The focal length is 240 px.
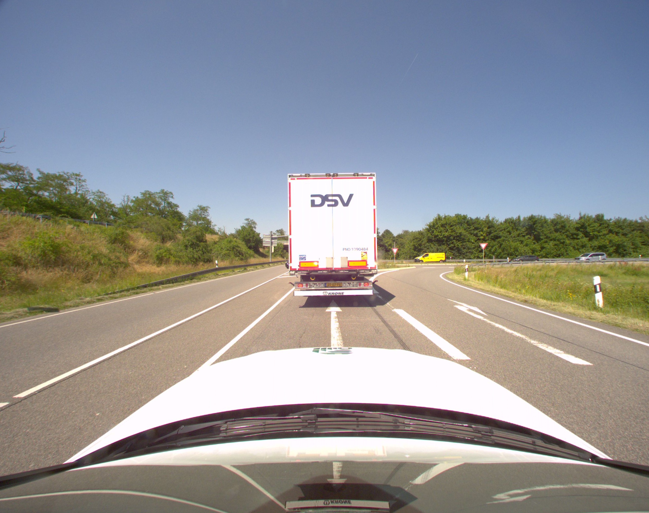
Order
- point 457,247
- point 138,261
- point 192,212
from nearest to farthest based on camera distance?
1. point 138,261
2. point 457,247
3. point 192,212

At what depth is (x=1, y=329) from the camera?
546 centimetres

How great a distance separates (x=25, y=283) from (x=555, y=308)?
67.4ft

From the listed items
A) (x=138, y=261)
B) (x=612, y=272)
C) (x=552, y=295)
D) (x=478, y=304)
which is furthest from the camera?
(x=612, y=272)

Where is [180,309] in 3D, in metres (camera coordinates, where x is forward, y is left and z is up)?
(7.41, 4.52, -1.63)

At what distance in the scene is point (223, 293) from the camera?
10326 millimetres

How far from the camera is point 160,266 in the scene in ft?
73.2

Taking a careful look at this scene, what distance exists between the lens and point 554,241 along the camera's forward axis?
4995cm

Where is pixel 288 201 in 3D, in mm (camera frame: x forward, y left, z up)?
(6866, 1141, 1484)

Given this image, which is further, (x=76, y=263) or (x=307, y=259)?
(x=76, y=263)

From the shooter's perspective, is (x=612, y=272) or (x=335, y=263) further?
(x=612, y=272)

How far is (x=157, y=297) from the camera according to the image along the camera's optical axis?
985cm

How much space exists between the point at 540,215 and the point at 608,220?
16768 millimetres

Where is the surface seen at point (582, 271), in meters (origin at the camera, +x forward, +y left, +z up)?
(30.53, -31.91, -2.06)

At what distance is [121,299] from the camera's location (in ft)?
30.7

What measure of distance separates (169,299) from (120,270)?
35.1 feet

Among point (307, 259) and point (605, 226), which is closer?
point (307, 259)

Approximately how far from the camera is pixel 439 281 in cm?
1477

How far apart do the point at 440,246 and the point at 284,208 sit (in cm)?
4941

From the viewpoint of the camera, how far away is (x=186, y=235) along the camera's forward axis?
3383 cm

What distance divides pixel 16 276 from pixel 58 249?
9.80ft

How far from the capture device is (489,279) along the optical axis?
632 inches

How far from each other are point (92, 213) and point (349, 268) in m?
48.7
